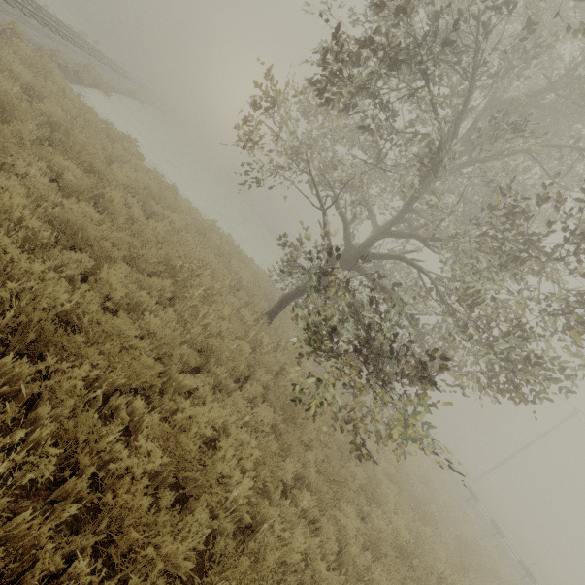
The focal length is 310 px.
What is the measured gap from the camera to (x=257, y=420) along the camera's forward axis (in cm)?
640

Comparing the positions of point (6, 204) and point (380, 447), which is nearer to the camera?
point (6, 204)

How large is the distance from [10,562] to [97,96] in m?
22.2

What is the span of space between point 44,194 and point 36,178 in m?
0.56

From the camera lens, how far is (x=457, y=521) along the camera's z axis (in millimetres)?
13566

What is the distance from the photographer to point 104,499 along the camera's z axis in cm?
263

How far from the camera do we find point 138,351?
462 centimetres

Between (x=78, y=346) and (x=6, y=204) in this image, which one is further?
(x=6, y=204)

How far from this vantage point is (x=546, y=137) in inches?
409

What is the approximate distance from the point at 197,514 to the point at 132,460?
3.09 feet

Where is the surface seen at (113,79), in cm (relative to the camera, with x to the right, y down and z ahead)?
(-1378, -1644, 2348)

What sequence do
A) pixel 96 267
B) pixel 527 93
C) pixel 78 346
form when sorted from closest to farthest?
pixel 78 346 → pixel 96 267 → pixel 527 93

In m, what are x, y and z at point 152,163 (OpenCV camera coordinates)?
(-7.72, -7.12, 16.89)

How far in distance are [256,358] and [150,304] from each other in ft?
10.2

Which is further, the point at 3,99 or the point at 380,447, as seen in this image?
the point at 380,447

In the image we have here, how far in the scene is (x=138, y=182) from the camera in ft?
33.3

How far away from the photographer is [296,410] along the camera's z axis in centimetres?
714

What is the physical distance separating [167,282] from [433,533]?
10.7m

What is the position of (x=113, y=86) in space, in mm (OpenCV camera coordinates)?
(-13354, -15357, 22768)

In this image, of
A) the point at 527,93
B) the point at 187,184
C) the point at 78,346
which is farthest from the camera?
the point at 187,184

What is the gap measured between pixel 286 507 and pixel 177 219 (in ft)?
27.8

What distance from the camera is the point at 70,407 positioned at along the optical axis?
11.0 feet
